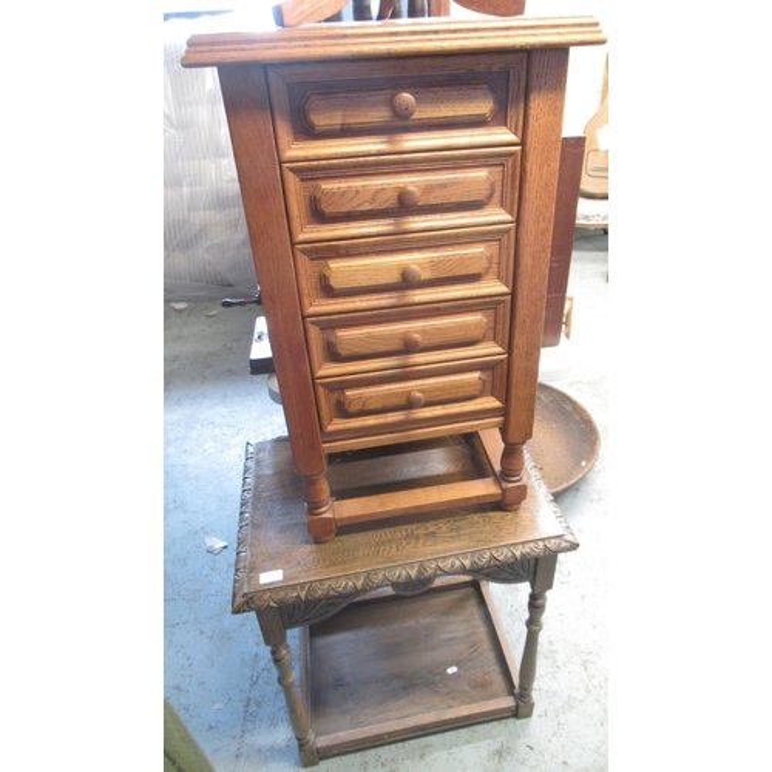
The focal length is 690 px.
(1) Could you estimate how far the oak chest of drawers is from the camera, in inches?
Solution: 31.3
